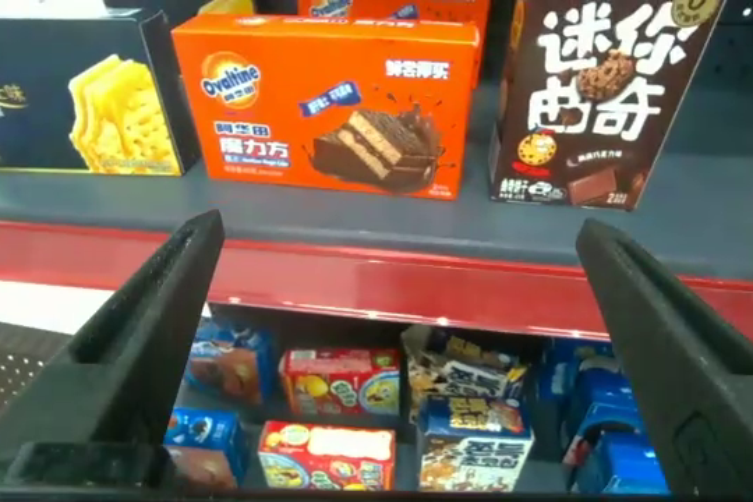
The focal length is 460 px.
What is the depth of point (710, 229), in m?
0.281
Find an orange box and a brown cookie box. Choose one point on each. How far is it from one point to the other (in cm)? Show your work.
Orange box: pixel (329, 98), depth ≈ 26.9 cm
Brown cookie box: pixel (601, 98), depth ≈ 25.0 cm
Difference in the image plane ≈ 14.9 cm
Depth difference = 26.9 - 25.0 = 1.9 cm
Distance = √(difference in the image plane² + depth difference²) = √(14.9² + 1.9²) = 15.0 cm
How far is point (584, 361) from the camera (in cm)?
58.2
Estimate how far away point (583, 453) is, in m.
0.555
